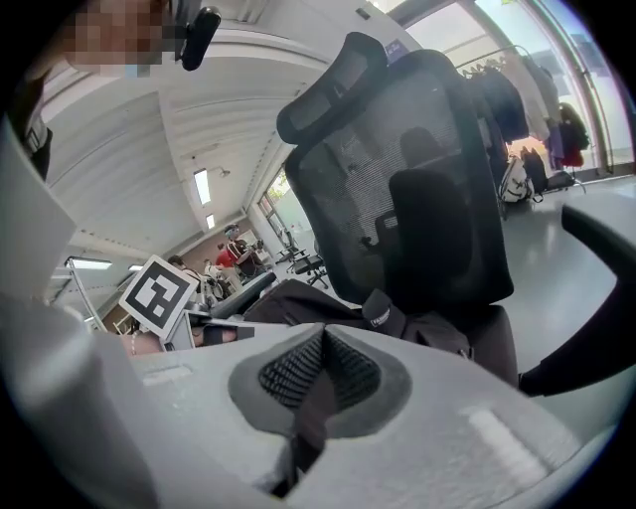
the spot at (436, 267) camera distance: 26.8cm.
viewer distance to the spot at (421, 212): 25.3cm.
farther from camera (the spot at (191, 196) vs the spot at (260, 170)): The spot at (260, 170).
depth at the spot at (405, 197): 26.6cm.
foreground pick, the spot at (303, 127) vs the spot at (279, 191): The spot at (303, 127).
point-to-point distance the spot at (279, 191)–the spot at (436, 267): 408.9cm.
distance the spot at (421, 212) to the spot at (191, 196): 355.4cm.
